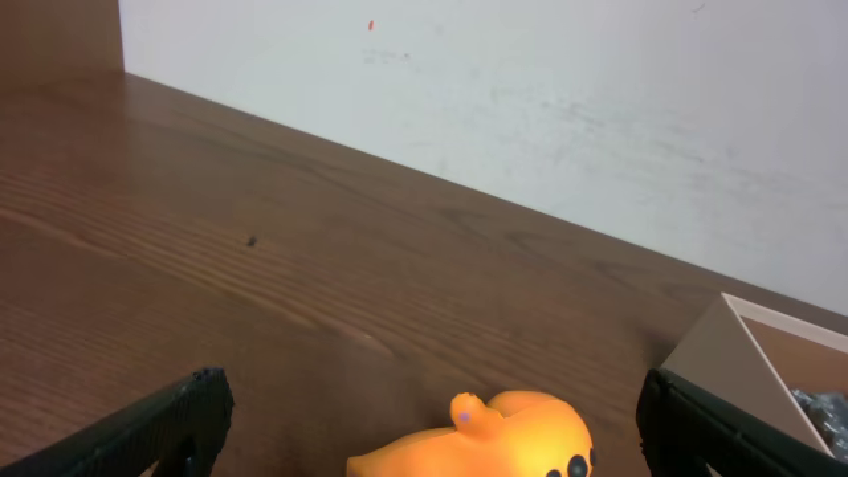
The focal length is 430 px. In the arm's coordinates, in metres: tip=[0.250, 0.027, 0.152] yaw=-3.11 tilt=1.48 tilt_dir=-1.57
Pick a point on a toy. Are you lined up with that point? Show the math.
Toy: at (520, 437)
Spot straight below the gripper: below the image
Error right in the image ~ 0.078 m
Error up in the image ~ 0.067 m
Image right, in the arm's axes = (cos(yaw), sin(yaw)) = (cos(-3.11), sin(-3.11)) = (-1.000, -0.032)
Image up, in the arm's axes = (-sin(yaw), cos(yaw)) = (0.032, -1.000)
Move = error right * image right + error up * image up = 0.078 * (-1.000, -0.032) + 0.067 * (0.032, -1.000) = (-0.076, -0.069) m
New position = tip + move = (0.250, 0.027) + (-0.076, -0.069) = (0.174, -0.042) m
Length of the move = sqrt((-0.076)**2 + (-0.069)**2) = 0.103 m
Lined up (within 0.02 m)? 0.103 >= 0.02, so no
